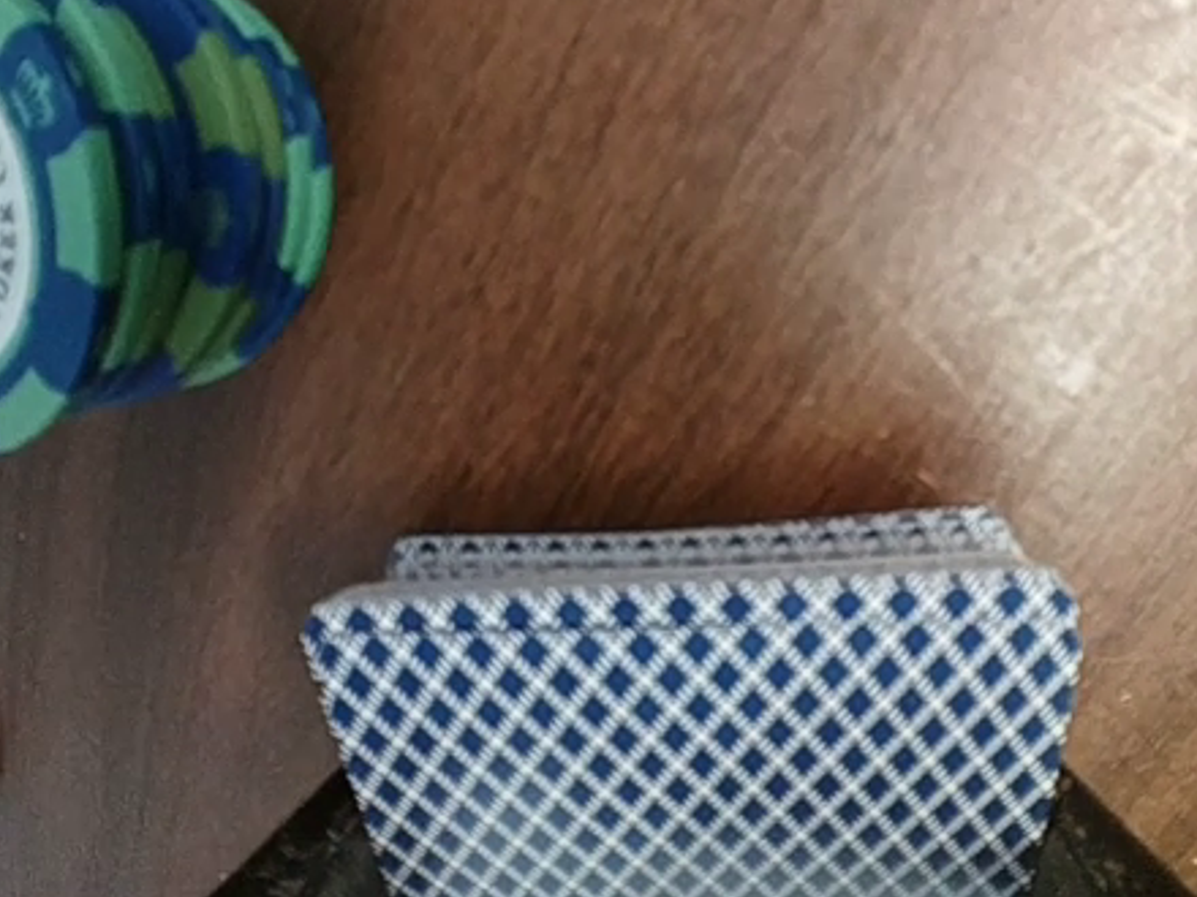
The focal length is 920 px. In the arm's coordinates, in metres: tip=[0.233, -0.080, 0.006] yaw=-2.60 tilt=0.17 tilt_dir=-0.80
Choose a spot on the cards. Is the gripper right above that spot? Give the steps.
Cards: at (703, 729)
Going straight down, the gripper lands at: (709, 795)
Error right in the picture ≈ 0.000 m
Error up in the picture ≈ 0.027 m
Picture right, in the arm's axes = (cos(yaw), sin(yaw)) = (cos(-2.60), sin(-2.60)) = (-0.857, -0.516)
Picture up, in the arm's axes = (-sin(yaw), cos(yaw)) = (0.516, -0.857)
Move = error right · picture right + error up · picture up = 0.000 · (-0.857, -0.516) + 0.027 · (0.516, -0.857) = (0.014, -0.023) m
New position = tip + move = (0.233, -0.080) + (0.014, -0.023) = (0.247, -0.103) m
Length of the move = √(0.014² + (-0.023)²) = 0.027 m
Lined up (within 0.02 m)? 0.027 ≥ 0.02, so no
